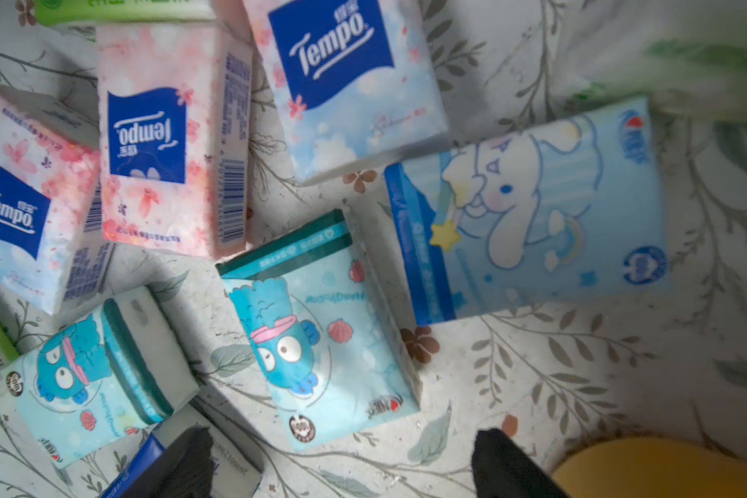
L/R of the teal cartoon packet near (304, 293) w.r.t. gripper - left
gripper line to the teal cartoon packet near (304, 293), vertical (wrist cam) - 0.02 metres up
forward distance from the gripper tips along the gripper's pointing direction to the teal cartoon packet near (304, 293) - 0.04 metres
